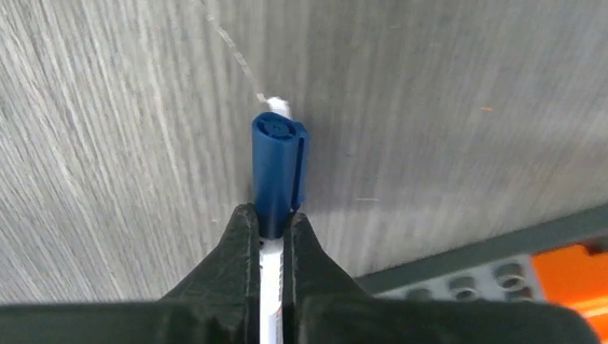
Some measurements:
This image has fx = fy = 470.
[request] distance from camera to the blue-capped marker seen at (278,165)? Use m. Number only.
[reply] 0.122
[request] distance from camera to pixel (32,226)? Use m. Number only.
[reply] 0.164
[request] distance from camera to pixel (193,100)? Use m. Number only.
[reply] 0.125
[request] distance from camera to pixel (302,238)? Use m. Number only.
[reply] 0.118
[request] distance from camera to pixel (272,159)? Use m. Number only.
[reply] 0.121
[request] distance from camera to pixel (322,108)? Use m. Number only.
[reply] 0.126
